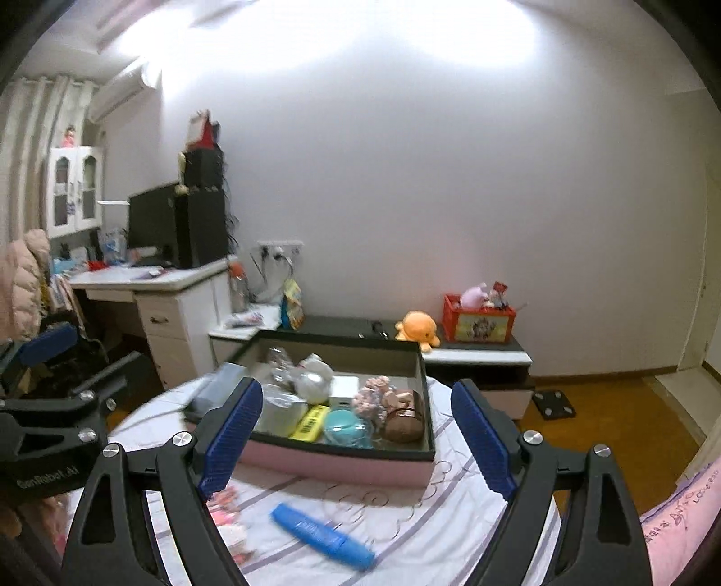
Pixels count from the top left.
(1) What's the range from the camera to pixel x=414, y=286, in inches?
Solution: 53.7
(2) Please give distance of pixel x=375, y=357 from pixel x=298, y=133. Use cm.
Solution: 123.6
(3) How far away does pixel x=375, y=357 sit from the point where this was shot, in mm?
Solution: 445
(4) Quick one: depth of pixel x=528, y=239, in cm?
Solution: 119.7
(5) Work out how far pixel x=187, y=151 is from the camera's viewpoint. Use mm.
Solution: 982
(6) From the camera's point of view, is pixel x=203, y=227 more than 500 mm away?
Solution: yes
